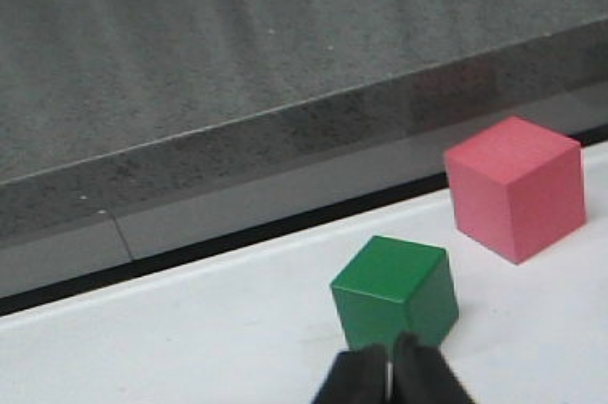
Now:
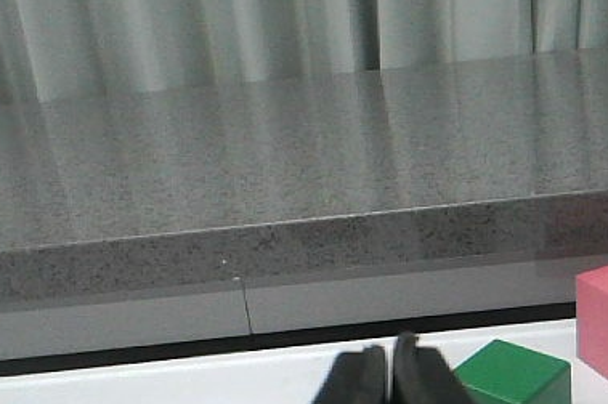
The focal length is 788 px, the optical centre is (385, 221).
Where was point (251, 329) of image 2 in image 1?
[130, 256]
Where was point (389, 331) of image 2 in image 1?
[271, 232]
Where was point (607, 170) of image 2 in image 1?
[461, 34]
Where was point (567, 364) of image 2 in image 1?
[444, 251]
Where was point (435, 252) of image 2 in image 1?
[303, 149]
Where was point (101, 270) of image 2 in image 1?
out of view
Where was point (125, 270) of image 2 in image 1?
out of view
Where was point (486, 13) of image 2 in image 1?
out of view
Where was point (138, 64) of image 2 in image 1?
out of view
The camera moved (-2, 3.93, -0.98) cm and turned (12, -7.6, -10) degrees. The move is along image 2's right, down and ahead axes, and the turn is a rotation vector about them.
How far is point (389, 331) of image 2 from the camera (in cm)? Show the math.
Match in image 1: (271, 232)
Lens distortion: small
Corrected for the turn = (271, 232) rotated by (-12, 7.6, 10) degrees = (360, 387)
Parallax in y = 387 − 331 = 56 px
Pixels from centre = 387 − 221 = 166 px
Depth = (focal length × move down − pixels from centre × move ahead) / parallax = (788 × 3.93 − 166 × (-0.98)) / 56 = (3096.84 − (-162.68)) / 56 = 3259.52 / 56 = 58.2 cm
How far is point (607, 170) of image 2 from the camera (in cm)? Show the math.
Match in image 1: (461, 34)
Lens distortion: small
Corrected for the turn = (461, 34) rotated by (-12, 7.6, 10) degrees = (582, 224)
Parallax in y = 224 − 170 = 54 px
Pixels from centre = 224 − 221 = 3 px
Depth = (focal length × move down − pixels from centre × move ahead) / parallax = (788 × 3.93 − 3 × (-0.98)) / 54 = (3096.84 − (-2.94)) / 54 = 3099.78 / 54 = 57.4 cm
